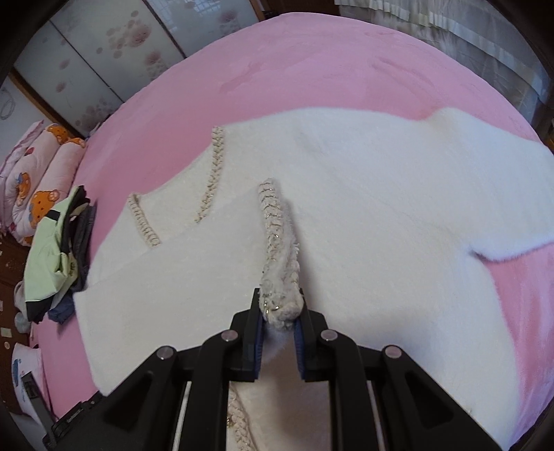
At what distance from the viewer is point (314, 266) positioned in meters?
0.17

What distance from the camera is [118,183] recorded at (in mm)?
382

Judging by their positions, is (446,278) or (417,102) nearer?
(446,278)

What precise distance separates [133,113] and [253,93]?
0.66 meters

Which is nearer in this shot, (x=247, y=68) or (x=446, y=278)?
(x=446, y=278)

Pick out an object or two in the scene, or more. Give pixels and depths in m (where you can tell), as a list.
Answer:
- curtain [450, 27]
- coat [381, 207]: 0.168 m
- bed [311, 62]: 0.326 m

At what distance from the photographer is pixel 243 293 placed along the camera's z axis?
177 millimetres

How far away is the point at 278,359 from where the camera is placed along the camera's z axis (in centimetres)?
14.9

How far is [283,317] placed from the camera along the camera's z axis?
9.7 cm

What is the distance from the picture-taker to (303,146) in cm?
21.8

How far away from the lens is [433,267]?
13.8cm

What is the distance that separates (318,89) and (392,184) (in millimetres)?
223

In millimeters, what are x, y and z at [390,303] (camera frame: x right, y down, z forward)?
(86, 49, 141)

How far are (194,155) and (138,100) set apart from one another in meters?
0.87

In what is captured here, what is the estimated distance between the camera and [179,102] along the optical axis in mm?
451

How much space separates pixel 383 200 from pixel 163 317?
9.98 inches

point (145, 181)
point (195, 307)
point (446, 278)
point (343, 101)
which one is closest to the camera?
point (446, 278)

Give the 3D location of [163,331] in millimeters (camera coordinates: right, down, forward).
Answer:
(-128, 103, 198)
